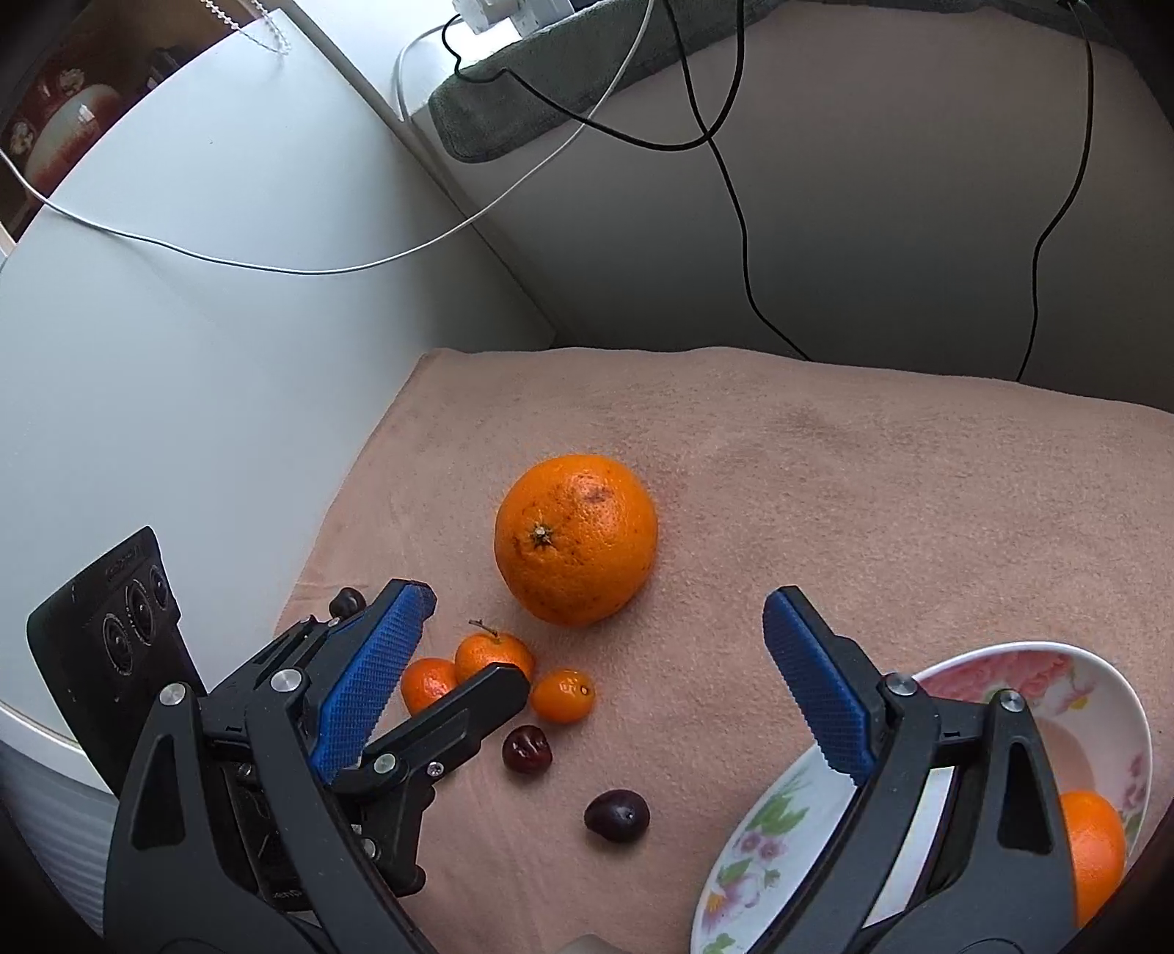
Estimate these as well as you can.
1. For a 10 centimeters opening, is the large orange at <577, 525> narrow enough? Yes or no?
Yes
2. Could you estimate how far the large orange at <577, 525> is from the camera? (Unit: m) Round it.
Approx. 0.17 meters
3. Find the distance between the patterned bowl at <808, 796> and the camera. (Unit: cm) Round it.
Approx. 10 centimeters
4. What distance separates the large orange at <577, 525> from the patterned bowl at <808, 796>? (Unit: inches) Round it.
Approx. 5 inches
